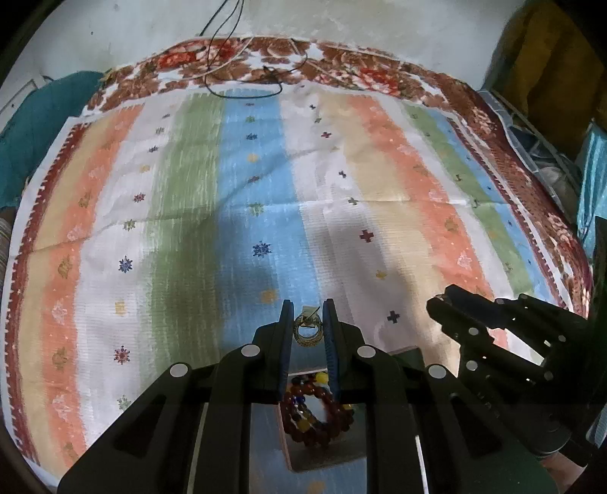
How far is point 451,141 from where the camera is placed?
54.7cm

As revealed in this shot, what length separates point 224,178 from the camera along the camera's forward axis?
12.76 inches

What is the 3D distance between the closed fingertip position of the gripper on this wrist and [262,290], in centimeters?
14.0

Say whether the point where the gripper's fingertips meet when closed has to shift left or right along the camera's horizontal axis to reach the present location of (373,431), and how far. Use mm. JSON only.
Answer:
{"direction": "right", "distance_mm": 17}

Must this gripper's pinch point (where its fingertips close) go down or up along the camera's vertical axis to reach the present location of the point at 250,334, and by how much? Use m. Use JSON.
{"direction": "down", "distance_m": 0.054}

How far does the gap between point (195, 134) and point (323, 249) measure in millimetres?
321

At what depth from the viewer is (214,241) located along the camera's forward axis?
276 millimetres

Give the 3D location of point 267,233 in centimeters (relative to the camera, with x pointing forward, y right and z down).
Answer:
(29.5, -5.1, -2.2)

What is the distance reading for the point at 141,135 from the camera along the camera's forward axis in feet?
1.122

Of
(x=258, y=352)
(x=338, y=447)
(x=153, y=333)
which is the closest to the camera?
(x=258, y=352)

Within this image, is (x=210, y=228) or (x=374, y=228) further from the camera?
(x=374, y=228)

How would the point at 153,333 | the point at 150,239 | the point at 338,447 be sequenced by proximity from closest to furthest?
the point at 338,447
the point at 153,333
the point at 150,239

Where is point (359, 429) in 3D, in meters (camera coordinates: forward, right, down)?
(0.196, 0.056, 0.196)

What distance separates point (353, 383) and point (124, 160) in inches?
18.73

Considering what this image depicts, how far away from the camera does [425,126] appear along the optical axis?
54.2 centimetres

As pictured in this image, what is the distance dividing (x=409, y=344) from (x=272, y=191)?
275 mm

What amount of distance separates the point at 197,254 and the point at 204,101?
1.292 feet

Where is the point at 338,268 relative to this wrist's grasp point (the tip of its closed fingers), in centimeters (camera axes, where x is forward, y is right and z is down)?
(15.5, 3.9, -1.3)

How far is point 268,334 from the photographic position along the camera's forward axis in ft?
0.303

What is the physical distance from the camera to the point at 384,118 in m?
0.506

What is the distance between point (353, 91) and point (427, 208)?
0.431 metres

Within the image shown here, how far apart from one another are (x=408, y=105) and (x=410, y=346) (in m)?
0.693

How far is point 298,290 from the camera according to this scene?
0.267 metres

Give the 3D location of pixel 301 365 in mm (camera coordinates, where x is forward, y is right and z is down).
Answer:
(228, -7, 122)

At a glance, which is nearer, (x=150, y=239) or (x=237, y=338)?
(x=237, y=338)

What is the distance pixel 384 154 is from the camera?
0.421 m

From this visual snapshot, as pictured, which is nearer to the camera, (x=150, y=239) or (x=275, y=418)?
(x=275, y=418)
